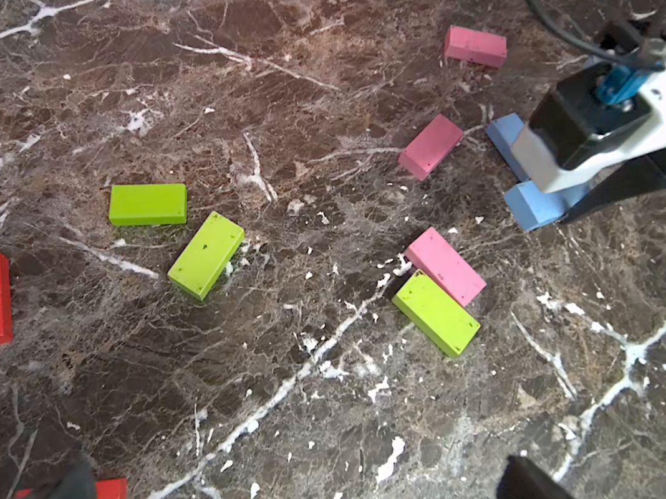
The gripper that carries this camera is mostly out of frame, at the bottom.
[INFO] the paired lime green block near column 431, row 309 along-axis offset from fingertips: 199 mm.
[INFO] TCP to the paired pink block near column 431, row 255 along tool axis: 233 mm.
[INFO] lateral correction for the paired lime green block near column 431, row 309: Right.
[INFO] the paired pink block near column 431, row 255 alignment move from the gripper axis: Right by 110 mm, then down by 72 mm.
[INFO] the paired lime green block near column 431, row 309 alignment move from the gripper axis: Right by 104 mm, then down by 97 mm.
